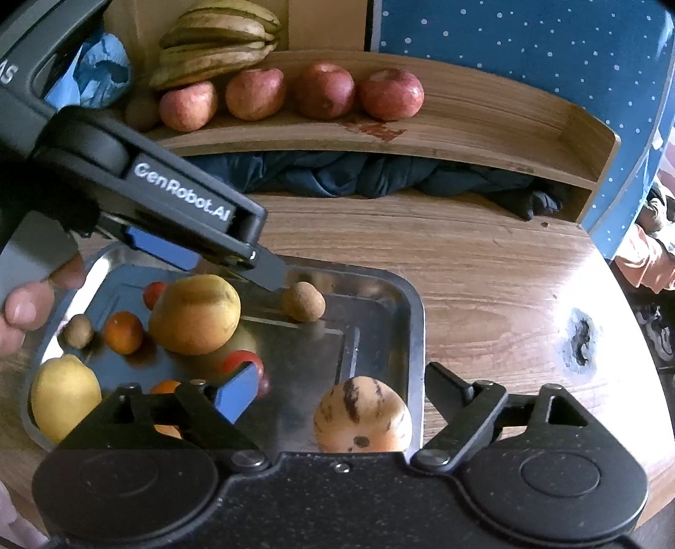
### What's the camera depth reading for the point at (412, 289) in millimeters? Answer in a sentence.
The z-distance from the camera to the point at (412, 289) is 233 mm.

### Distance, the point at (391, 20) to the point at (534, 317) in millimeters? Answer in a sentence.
The distance from the point at (391, 20) to the point at (534, 317) is 347 mm.

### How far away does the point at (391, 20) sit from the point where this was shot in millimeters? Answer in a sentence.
The point at (391, 20) has a depth from the camera of 257 mm.

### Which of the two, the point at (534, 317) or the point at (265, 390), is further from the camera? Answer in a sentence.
From the camera's viewpoint, the farther of the point at (534, 317) and the point at (265, 390) is the point at (534, 317).

